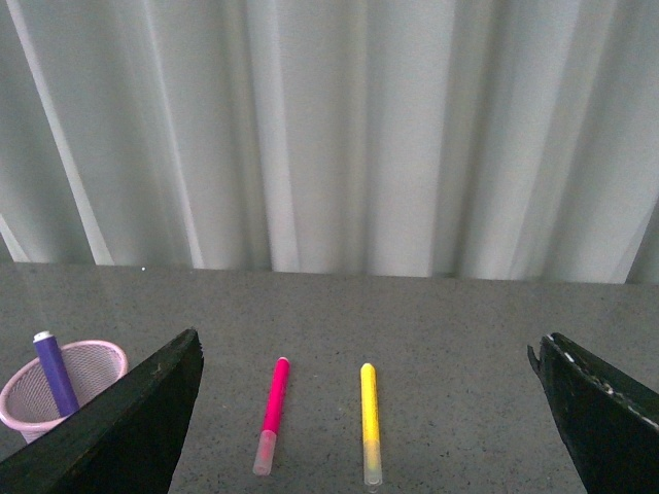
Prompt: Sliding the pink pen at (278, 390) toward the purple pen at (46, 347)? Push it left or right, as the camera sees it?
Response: Left

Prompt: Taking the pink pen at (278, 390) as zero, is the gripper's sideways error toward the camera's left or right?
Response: Right

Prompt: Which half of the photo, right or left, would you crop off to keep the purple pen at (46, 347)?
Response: Right

